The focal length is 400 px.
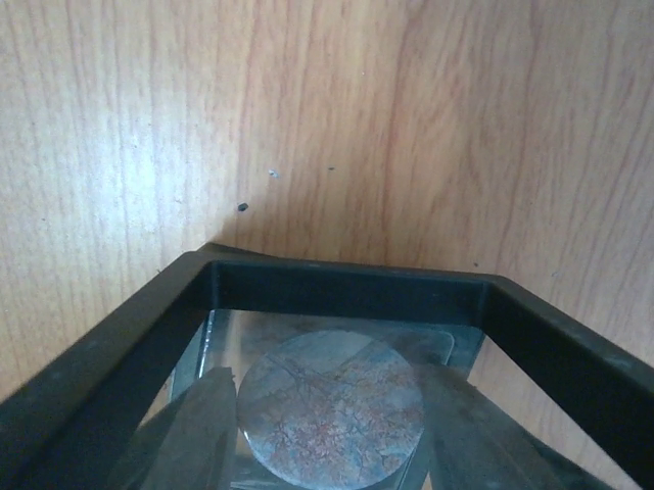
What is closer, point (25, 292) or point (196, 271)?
point (196, 271)

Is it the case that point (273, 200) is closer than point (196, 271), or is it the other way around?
point (196, 271)

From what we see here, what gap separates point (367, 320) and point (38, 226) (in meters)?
0.080

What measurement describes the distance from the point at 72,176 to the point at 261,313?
2.10 inches

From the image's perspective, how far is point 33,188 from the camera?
91 mm

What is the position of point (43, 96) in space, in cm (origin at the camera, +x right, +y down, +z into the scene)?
(-6.0, -3.2, 8.5)

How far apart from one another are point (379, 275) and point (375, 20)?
53 millimetres

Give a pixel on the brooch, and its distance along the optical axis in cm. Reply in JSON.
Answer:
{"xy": [331, 413], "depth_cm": 8.6}

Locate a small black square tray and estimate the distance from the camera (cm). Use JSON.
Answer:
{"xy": [348, 287], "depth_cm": 8.1}

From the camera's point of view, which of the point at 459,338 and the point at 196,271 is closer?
the point at 196,271

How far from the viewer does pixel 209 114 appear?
0.285 feet

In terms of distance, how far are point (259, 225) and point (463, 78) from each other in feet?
0.184

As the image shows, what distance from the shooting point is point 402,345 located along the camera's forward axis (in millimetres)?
91

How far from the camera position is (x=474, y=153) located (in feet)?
0.298

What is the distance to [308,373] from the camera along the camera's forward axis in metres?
0.089

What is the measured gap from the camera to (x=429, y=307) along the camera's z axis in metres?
0.083

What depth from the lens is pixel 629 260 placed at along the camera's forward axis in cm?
10.0

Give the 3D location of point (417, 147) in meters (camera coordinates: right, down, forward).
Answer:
(0.021, -0.022, 0.090)

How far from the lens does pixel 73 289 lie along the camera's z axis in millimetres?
98
